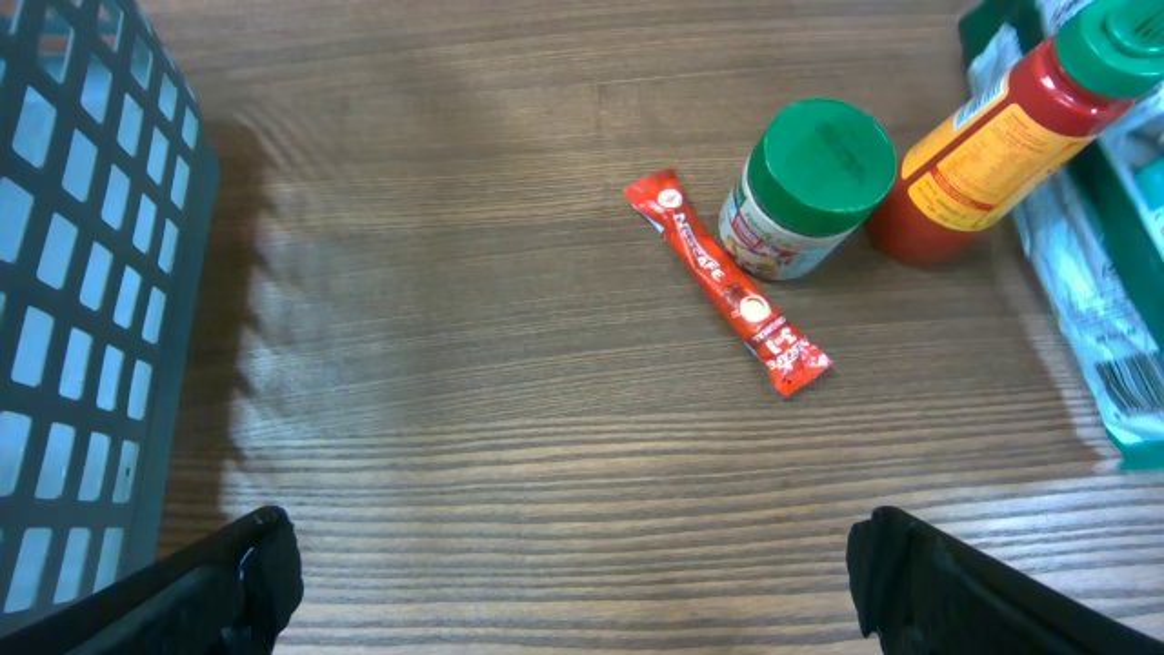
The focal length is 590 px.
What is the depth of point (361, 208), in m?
0.36
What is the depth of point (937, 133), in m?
0.30
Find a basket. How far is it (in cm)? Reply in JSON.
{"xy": [106, 155], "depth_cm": 24.1}
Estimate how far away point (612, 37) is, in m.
0.41
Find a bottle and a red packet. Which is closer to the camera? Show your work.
Bottle: at (1068, 90), depth ≈ 23.5 cm
Red packet: at (793, 357), depth ≈ 32.5 cm
Depths: 23.5 < 32.5
Closer to the camera: bottle
